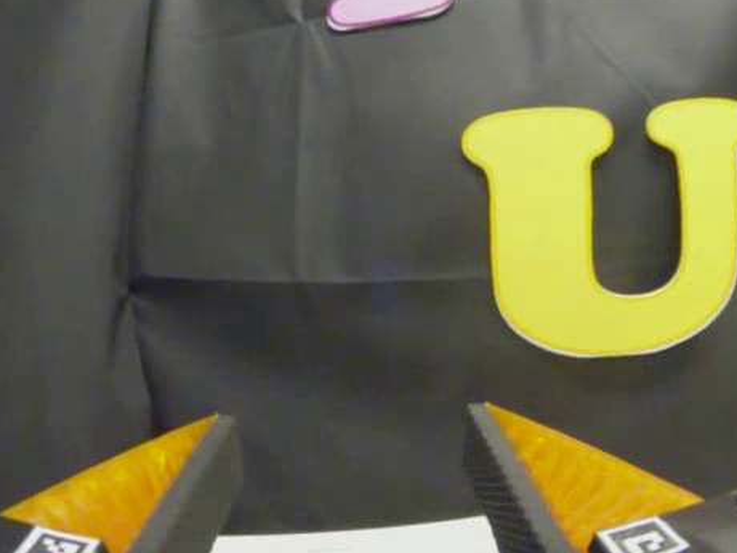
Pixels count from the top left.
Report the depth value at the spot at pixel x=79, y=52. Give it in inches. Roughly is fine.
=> The distance between the lens and the spot at pixel x=79, y=52 is 24 in.
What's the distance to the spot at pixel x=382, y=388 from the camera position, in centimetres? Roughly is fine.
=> The spot at pixel x=382, y=388 has a depth from the camera of 65 cm.
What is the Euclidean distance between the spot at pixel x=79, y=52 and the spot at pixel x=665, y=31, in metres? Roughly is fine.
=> In the real scene, the spot at pixel x=79, y=52 and the spot at pixel x=665, y=31 are separated by 0.83 m, point to point.
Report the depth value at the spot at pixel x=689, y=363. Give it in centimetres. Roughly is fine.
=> The spot at pixel x=689, y=363 appears at a camera distance of 52 cm.
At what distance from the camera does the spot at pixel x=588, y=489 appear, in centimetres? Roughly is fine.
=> The range from the camera to the spot at pixel x=588, y=489 is 10 cm.
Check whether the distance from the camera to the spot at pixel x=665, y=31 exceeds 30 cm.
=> yes
